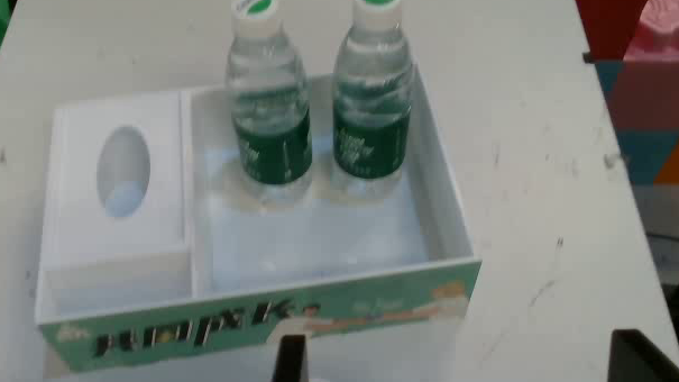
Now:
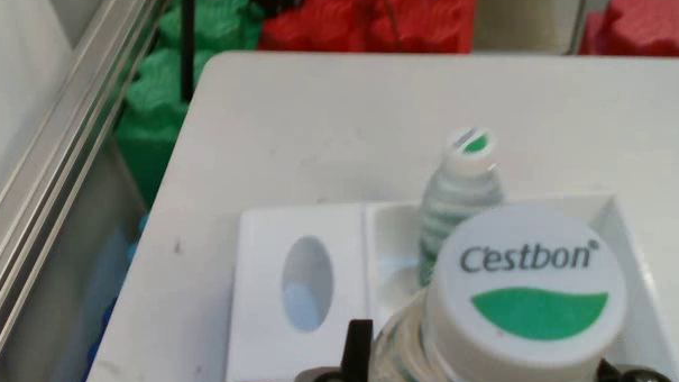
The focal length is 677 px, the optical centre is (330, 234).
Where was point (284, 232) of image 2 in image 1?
[100, 123]
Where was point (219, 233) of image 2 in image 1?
[46, 138]
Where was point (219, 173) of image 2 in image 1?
[44, 79]
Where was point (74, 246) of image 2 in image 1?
out of view
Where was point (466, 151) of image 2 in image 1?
[250, 12]
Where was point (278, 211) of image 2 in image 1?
[94, 104]
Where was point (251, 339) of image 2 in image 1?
[67, 227]
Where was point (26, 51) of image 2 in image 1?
out of view
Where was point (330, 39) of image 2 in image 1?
out of view
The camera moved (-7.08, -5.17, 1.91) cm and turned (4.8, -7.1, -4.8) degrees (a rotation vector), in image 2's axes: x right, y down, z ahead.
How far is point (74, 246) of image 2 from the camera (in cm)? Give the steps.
Match in image 1: out of view, so can't triangulate
Depth ≈ 83.2 cm
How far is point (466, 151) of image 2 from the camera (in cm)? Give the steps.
Match in image 1: (250, 12)
Lens distortion: small
Without the rotation = (250, 12) rotated by (-4.8, 7.1, 4.8) degrees = (351, 72)
Parallax in x = 351 - 466 = -115 px
Pixels from centre = 351 - 330 = 21 px
Depth = (focal length * move right - pixels from centre * move ahead) / parallax = (677 * (-7.08) - 21 * 1.91) / (-115) = (-4793.16 - 40.11) / (-115) = -4833.27 / (-115) = 42.0 cm
